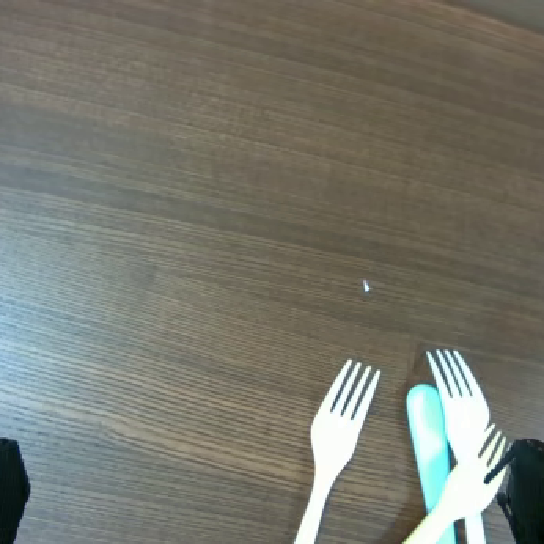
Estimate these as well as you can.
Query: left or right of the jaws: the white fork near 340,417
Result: For the white fork near 340,417, it's right.
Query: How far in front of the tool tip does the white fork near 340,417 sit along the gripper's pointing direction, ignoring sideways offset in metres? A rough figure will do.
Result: 0.16 m along the approach axis.
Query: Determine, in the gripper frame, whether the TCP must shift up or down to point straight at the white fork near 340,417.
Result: Shift down.
